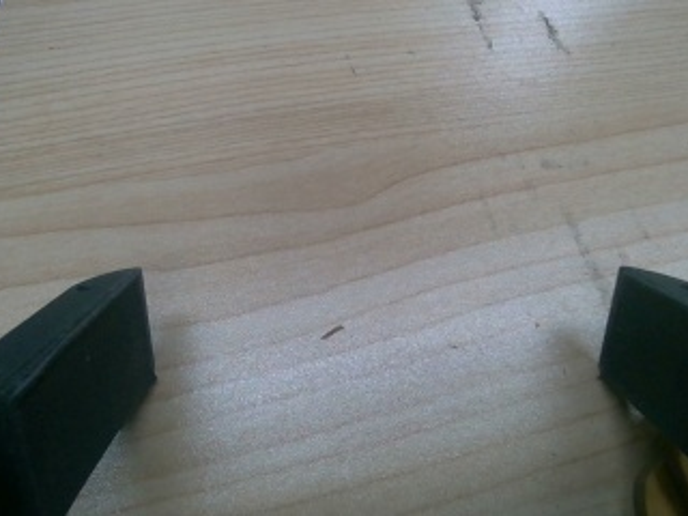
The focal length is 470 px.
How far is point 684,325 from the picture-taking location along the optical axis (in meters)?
0.071

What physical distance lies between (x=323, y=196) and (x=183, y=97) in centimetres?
5.2

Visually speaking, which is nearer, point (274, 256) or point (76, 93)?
point (274, 256)

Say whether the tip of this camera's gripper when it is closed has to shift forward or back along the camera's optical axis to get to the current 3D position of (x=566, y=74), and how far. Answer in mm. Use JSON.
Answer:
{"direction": "forward", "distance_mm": 23}

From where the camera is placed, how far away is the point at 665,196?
0.119 metres

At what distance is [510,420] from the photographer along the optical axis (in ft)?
0.308

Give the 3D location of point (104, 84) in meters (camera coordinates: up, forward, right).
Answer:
(0.050, 0.132, -0.070)

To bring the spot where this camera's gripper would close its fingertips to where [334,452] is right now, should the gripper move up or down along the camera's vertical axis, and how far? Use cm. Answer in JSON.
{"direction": "down", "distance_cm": 3.1}

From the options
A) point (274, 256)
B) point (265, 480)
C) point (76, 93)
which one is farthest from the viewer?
point (76, 93)

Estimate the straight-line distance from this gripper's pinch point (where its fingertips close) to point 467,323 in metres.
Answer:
0.025

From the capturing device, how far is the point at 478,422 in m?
0.094

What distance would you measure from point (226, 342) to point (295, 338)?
0.58 inches

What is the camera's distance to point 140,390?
0.275ft

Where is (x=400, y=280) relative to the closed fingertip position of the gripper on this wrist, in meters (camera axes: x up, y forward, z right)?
(0.002, -0.007, 0.007)

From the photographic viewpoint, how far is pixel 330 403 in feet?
0.310

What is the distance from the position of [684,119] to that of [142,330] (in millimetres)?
147

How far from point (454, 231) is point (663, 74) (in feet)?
0.279

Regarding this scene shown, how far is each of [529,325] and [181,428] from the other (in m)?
0.076

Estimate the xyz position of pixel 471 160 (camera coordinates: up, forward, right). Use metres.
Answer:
(0.025, 0.123, 0.033)

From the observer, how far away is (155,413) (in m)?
0.093

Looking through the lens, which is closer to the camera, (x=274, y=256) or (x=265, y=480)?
(x=265, y=480)

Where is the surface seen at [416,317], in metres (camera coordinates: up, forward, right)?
(-0.013, 0.103, 0.016)

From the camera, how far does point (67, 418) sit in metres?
0.061

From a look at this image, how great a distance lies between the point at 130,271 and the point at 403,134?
3.09 inches

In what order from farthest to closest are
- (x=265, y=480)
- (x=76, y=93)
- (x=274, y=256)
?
1. (x=76, y=93)
2. (x=274, y=256)
3. (x=265, y=480)

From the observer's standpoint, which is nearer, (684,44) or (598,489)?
(598,489)

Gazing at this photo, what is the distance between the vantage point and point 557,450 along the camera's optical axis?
9.2 centimetres
